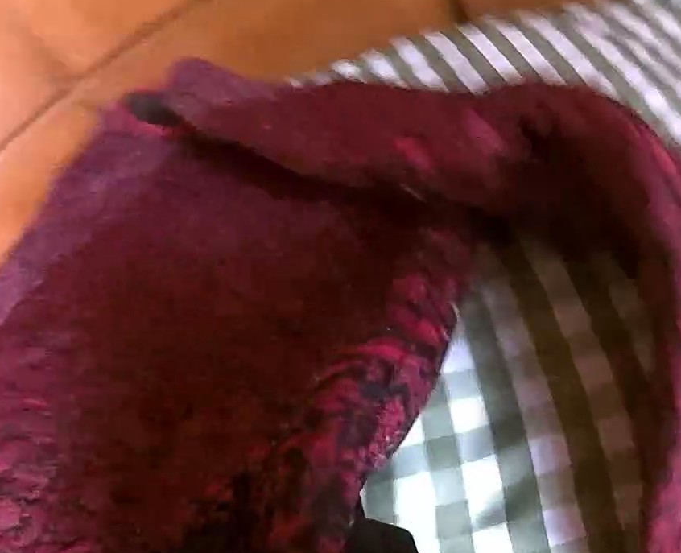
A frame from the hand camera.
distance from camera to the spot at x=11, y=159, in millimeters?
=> 508 millimeters
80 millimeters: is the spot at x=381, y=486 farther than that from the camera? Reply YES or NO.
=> YES
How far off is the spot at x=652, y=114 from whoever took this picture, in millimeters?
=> 285 millimeters
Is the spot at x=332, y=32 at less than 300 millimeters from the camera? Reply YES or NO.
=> NO
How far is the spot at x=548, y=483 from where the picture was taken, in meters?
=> 0.166 meters
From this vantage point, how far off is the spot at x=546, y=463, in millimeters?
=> 172 millimeters
